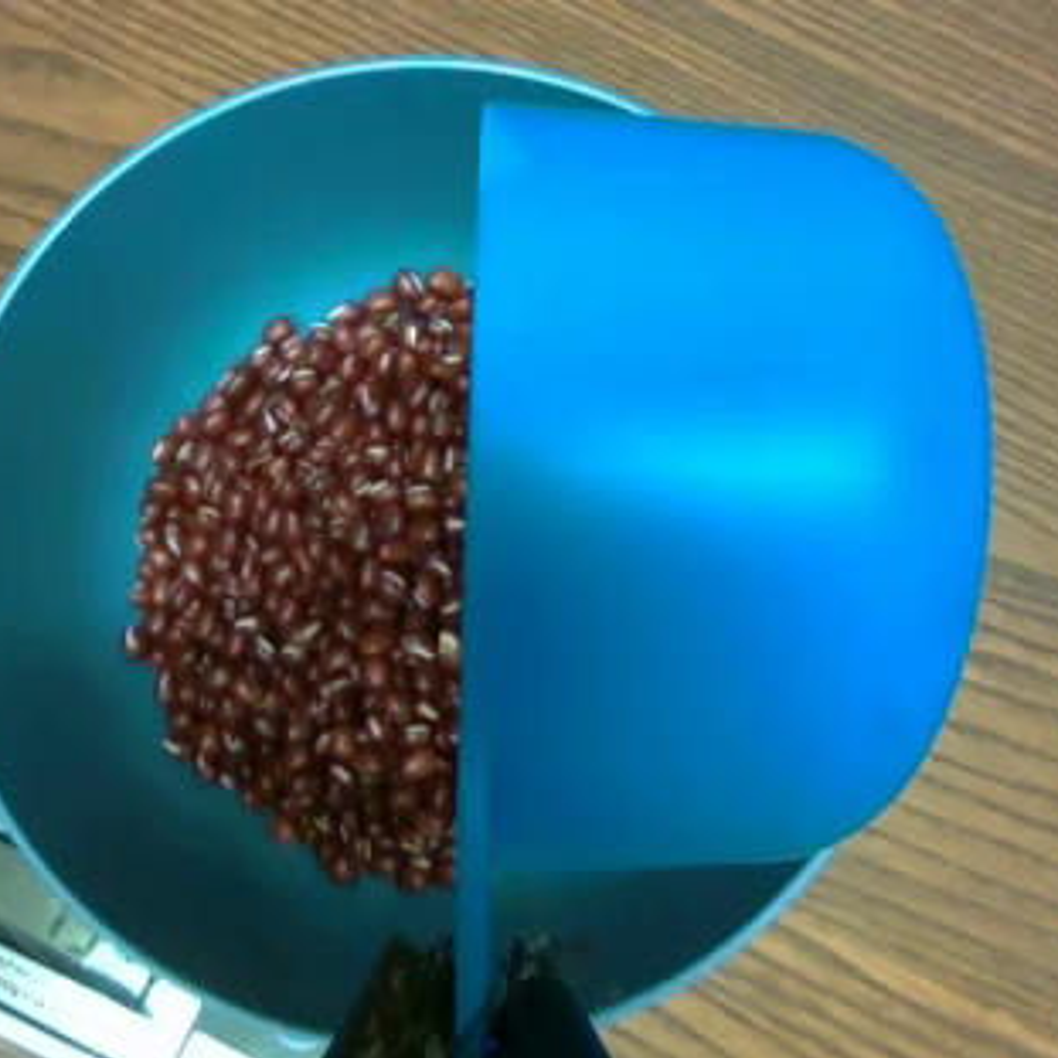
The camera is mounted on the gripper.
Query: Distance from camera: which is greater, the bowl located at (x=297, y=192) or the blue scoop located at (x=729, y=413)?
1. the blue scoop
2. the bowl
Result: 2
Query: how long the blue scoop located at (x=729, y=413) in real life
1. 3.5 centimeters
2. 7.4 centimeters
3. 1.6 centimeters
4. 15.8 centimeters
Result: 2
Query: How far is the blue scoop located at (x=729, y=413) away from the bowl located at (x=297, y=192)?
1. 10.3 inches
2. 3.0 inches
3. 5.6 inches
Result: 3
